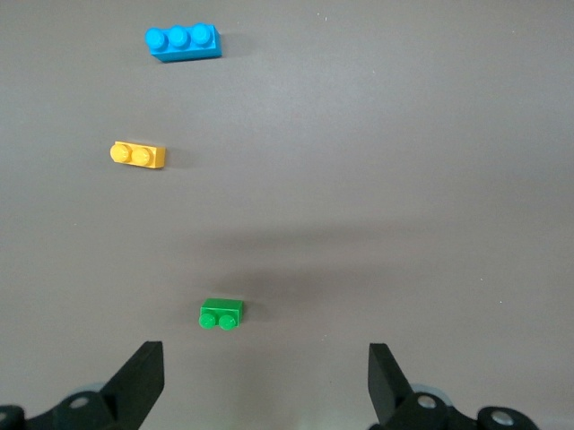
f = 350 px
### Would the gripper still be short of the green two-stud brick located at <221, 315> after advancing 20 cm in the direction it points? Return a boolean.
true

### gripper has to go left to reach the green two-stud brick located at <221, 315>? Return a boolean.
true

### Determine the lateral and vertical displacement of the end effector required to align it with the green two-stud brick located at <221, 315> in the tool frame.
left by 10.0 cm, down by 12.6 cm

